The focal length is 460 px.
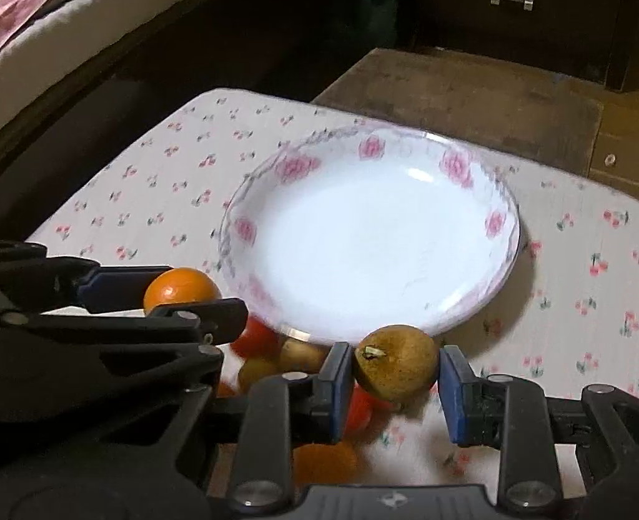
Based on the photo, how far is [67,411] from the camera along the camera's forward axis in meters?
0.078

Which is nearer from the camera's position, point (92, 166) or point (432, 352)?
point (432, 352)

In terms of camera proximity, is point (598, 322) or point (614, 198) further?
point (614, 198)

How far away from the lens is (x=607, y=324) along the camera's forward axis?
0.784 feet

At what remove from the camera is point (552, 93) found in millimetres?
420

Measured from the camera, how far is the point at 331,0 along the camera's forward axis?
75.1 centimetres

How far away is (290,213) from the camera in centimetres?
32.7

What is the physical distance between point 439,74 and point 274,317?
35.0cm

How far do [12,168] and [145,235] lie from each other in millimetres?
164

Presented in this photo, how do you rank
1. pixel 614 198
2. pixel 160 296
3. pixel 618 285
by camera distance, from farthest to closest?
pixel 614 198 → pixel 618 285 → pixel 160 296

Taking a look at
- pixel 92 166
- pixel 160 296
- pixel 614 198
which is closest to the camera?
pixel 160 296

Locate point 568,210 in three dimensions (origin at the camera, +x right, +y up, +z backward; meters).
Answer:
(0.174, 0.034, -0.293)

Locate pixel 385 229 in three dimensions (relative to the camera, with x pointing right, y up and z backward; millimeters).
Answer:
(44, 20, -309)

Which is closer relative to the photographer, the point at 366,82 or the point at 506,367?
the point at 506,367

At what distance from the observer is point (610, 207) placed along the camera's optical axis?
0.282 metres

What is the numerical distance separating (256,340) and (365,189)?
0.466ft

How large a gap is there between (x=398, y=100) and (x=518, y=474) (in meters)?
0.428

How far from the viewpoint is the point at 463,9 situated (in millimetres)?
884

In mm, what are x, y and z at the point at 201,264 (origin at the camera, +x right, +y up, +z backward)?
(-84, -4, -322)

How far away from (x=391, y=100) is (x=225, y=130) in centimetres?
16.6

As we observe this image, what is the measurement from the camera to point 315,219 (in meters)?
0.324

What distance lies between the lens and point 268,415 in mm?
83

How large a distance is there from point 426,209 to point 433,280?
60 millimetres
